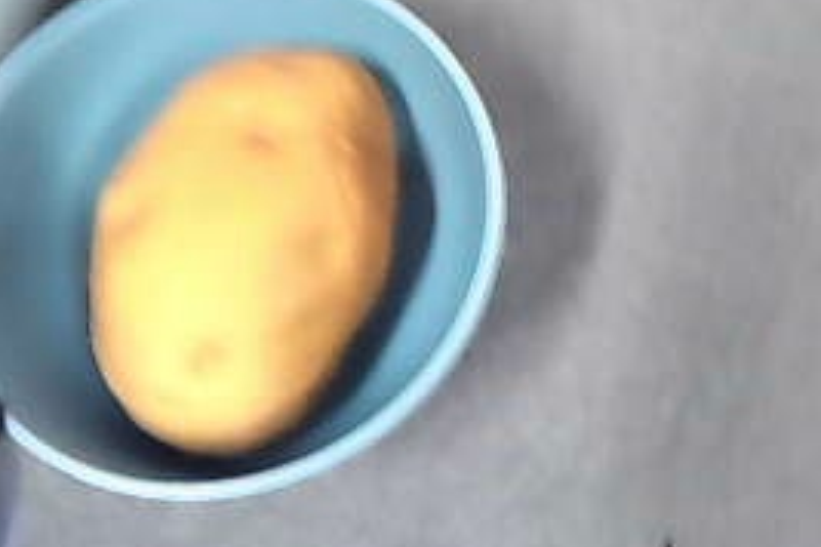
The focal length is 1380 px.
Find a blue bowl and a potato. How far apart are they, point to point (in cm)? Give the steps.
Blue bowl: pixel (38, 142), depth: about 32.1 cm
Potato: pixel (250, 207), depth: about 28.8 cm
Difference across the image: about 5.6 cm
Depth difference = 32.1 - 28.8 = 3.3 cm
Total distance = sqrt(difference across the image^2 + depth difference^2) = sqrt(5.6^2 + 3.3^2) = 6.5 cm
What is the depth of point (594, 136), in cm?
34.9
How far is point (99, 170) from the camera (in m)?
0.335
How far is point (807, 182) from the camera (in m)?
0.339
